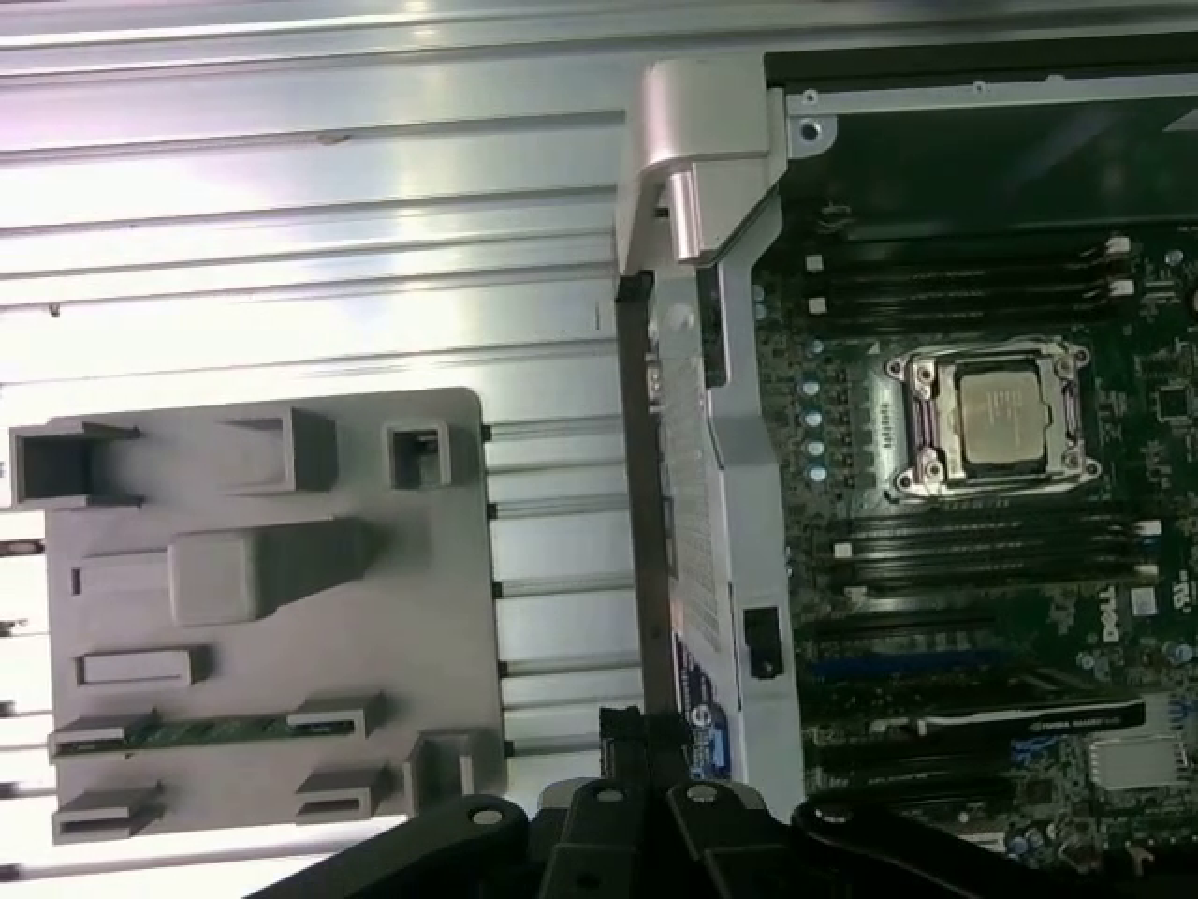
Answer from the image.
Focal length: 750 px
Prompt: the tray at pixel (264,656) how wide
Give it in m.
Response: 0.219 metres

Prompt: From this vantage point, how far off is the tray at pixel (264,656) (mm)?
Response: 362 millimetres

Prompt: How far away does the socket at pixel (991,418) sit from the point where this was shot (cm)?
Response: 35.5 centimetres

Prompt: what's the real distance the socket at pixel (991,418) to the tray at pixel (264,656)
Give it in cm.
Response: 37.1 centimetres

